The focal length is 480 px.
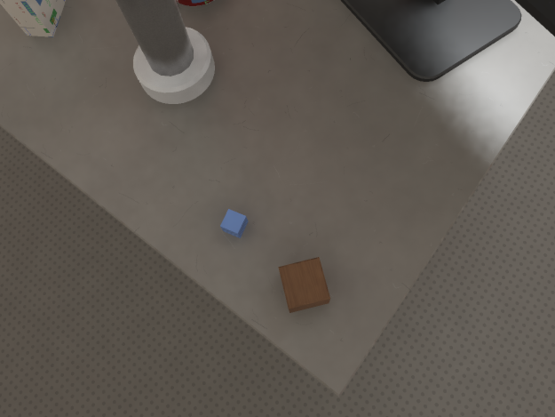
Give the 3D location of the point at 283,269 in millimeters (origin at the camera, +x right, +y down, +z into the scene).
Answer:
(6, 61, 482)

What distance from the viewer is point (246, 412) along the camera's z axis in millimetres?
1147

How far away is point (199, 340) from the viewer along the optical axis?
47.35 inches

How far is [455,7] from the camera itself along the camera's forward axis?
60.5 cm

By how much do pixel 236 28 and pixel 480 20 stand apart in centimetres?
31.2

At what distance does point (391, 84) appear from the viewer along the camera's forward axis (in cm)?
58.8

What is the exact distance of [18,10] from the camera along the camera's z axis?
1.940 ft

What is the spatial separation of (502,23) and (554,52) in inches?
2.84

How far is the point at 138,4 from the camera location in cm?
45.2

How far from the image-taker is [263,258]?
0.530 m

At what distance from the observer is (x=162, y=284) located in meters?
1.250

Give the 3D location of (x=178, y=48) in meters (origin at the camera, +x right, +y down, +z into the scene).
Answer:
(-0.113, -0.181, 0.532)
